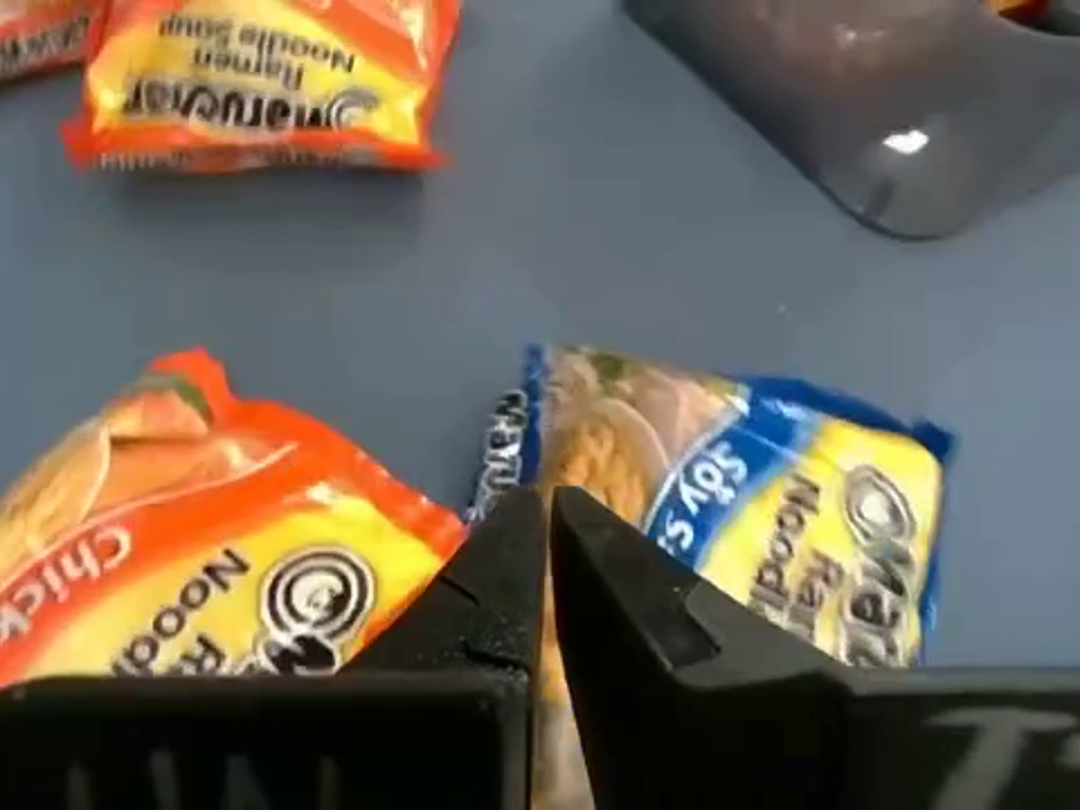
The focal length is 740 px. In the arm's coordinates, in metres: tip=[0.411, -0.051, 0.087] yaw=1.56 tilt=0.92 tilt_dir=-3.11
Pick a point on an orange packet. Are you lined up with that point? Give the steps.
Orange packet: at (237, 86)
Spot straight below the gripper: (554, 651)
Error right in the image ≈ -0.095 m
Error up in the image ≈ 0.167 m
Image right, in the arm's axes = (cos(yaw), sin(yaw)) = (cos(1.56), sin(1.56)) = (0.011, 1.000)
Image up, in the arm's axes = (-sin(yaw), cos(yaw)) = (-1.000, 0.011)
Move = error right × image right + error up × image up = -0.095 × (0.011, 1.000) + 0.167 × (-1.000, 0.011) = (-0.168, -0.093) m
New position = tip + move = (0.411, -0.051) + (-0.168, -0.093) = (0.243, -0.144) m
Distance to move = √((-0.168)² + (-0.093)²) = 0.192 m
Lined up (within 0.02 m)? 0.192 ≥ 0.02, so no
